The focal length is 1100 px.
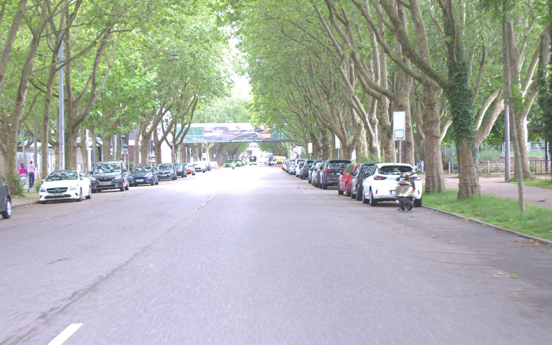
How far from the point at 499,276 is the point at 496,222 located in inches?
482

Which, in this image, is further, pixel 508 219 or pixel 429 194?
pixel 429 194

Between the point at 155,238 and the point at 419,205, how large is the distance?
43.8 ft

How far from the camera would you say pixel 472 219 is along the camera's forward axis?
29.2 m

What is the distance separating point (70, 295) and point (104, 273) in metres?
2.66

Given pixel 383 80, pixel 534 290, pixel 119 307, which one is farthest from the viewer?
pixel 383 80

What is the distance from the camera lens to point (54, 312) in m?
10.9

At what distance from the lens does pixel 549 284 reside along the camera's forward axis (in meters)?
13.9

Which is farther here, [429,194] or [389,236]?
[429,194]

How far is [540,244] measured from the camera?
21078 mm

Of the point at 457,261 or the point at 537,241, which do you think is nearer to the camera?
the point at 457,261

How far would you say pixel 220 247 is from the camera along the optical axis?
19.2 metres

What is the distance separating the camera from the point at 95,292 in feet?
41.1

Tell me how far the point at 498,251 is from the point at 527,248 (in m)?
1.06

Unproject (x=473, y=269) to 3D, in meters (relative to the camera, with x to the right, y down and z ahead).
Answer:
(2.84, 1.38, 15.88)

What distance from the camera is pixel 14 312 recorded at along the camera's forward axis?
11011 millimetres

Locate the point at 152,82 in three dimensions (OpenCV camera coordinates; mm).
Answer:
(-8764, -6345, 78131)

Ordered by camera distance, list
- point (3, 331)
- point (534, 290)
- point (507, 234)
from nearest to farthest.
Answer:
point (3, 331) < point (534, 290) < point (507, 234)

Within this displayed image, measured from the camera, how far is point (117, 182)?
60821mm

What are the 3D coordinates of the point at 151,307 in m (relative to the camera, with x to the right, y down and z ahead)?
(-1.28, 1.38, 11.32)

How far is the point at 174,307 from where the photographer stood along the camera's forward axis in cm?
1132

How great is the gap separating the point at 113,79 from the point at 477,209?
1968 inches

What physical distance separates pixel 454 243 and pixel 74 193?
94.3ft
